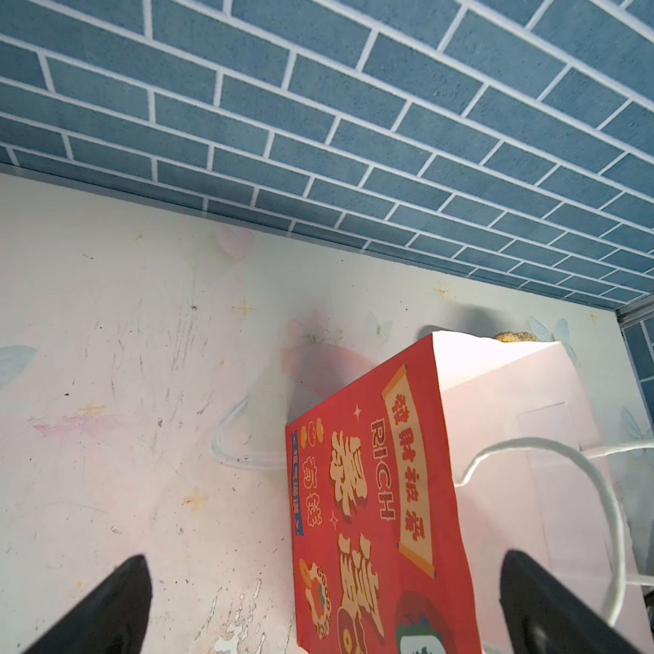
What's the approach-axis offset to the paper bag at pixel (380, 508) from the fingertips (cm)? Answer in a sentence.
For the fingertips to be even with the paper bag at pixel (380, 508), the arm must advance 10.9 cm.
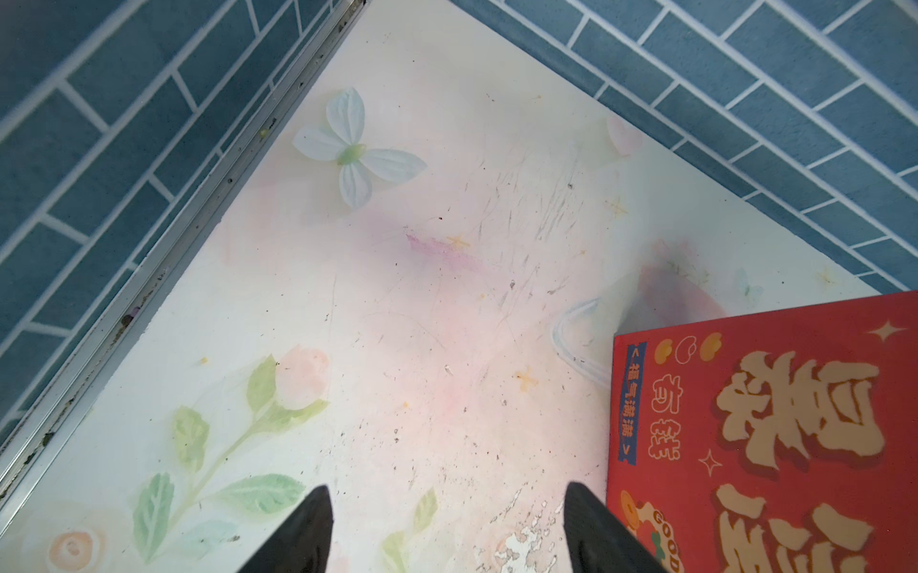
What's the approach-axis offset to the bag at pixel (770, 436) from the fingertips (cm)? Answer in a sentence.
For the fingertips to be even with the bag at pixel (770, 436), the arm must advance 6.9 cm.
